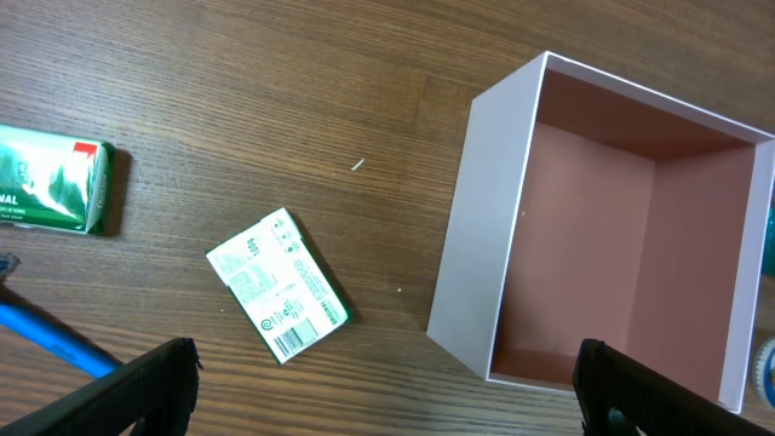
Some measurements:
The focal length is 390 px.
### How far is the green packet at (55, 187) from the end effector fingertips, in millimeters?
232 mm

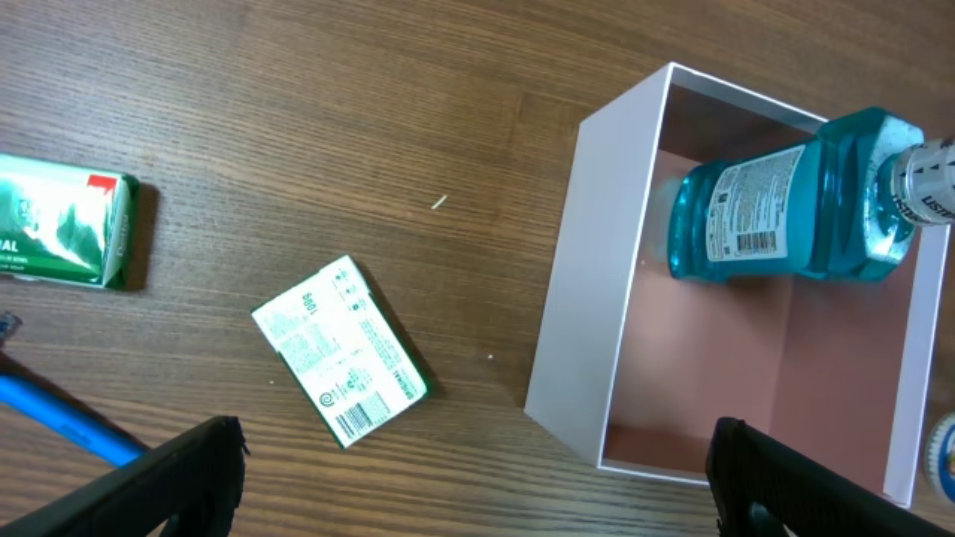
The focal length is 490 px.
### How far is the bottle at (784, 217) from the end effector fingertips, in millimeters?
214 mm

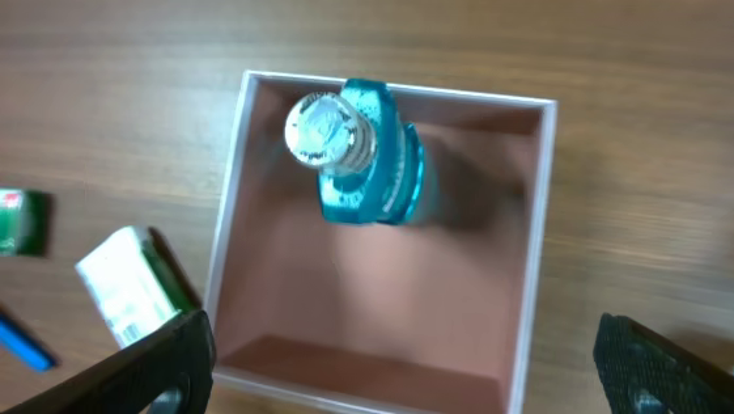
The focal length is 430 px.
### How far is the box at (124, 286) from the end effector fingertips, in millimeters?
337 mm

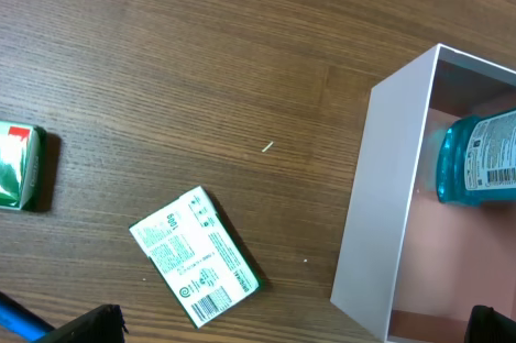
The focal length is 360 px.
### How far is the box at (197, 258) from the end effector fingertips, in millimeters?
167 mm

